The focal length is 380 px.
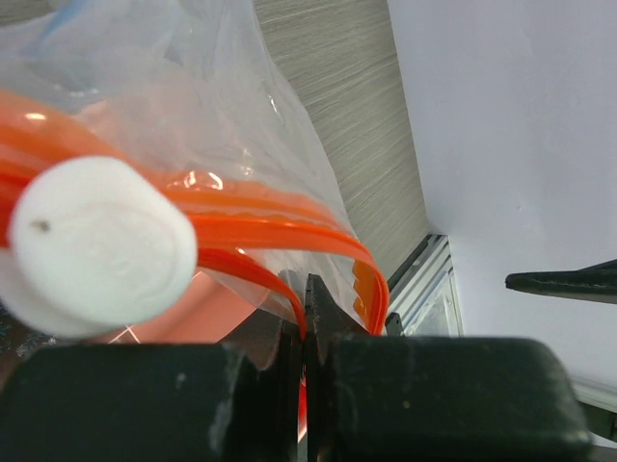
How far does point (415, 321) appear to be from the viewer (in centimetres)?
65.4

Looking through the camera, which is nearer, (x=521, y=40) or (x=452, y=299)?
(x=521, y=40)

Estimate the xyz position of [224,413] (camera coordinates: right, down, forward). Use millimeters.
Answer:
(-7, 15, 31)

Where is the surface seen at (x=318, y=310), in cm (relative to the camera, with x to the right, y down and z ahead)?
(0.2, 2.0, 9.9)

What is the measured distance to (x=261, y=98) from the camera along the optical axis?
377 mm

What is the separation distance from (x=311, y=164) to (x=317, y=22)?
0.158m

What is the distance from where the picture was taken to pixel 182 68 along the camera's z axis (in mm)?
306

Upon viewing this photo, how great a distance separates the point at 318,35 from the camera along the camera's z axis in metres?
0.425

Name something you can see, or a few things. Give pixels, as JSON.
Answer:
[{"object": "orange zipper", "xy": [260, 231]}]

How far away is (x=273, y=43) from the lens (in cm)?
37.9

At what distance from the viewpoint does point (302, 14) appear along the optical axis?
0.404 m

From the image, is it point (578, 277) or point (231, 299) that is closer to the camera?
point (578, 277)

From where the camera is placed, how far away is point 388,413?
0.031 metres

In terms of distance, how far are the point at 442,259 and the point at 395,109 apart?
30.9cm

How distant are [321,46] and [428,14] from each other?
0.212 m

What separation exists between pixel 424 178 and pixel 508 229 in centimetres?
16.4

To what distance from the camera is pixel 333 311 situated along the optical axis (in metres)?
0.099

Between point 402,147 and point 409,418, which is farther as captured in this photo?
point 402,147
